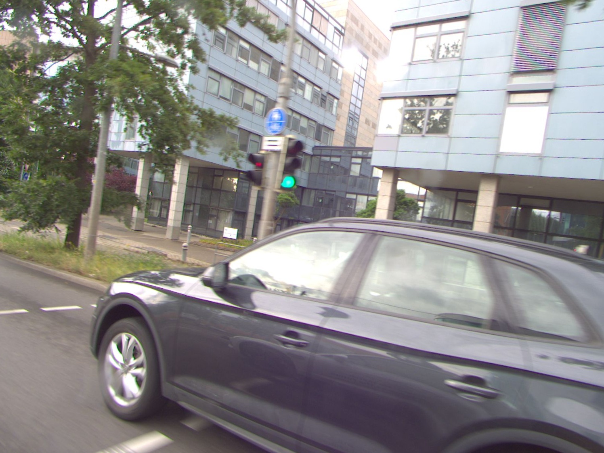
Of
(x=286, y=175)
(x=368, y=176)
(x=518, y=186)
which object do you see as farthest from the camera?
(x=368, y=176)

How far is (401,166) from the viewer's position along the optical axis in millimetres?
18971

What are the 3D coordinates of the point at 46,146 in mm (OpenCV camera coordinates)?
(-6557, -1981, 11009)

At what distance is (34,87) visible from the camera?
39.0ft

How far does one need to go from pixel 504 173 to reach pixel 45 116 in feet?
51.5

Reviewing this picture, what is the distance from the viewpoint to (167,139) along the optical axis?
462 inches

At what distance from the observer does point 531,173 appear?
15.4m

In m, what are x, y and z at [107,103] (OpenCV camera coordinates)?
(-4.30, -2.63, 9.39)

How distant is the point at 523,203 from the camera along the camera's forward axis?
72.4 feet

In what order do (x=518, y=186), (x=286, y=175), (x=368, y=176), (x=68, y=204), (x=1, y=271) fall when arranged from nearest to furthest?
(x=286, y=175), (x=1, y=271), (x=68, y=204), (x=518, y=186), (x=368, y=176)

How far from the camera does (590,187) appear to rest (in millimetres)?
15544

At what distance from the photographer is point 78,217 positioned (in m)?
12.1

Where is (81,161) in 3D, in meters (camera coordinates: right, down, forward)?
(-6.24, -1.77, 12.05)

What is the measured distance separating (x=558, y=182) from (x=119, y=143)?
32.8 meters

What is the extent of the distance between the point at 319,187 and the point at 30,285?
34251 millimetres

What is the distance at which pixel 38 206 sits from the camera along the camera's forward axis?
10.3 m

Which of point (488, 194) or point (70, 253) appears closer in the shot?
point (70, 253)

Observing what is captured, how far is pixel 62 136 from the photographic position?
10.4 m

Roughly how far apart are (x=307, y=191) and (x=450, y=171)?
25.1m

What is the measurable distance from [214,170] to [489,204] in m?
26.6

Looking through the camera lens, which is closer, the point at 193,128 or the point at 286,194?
the point at 286,194

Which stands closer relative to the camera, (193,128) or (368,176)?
(193,128)

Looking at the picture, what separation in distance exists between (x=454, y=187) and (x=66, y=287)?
20.3 meters
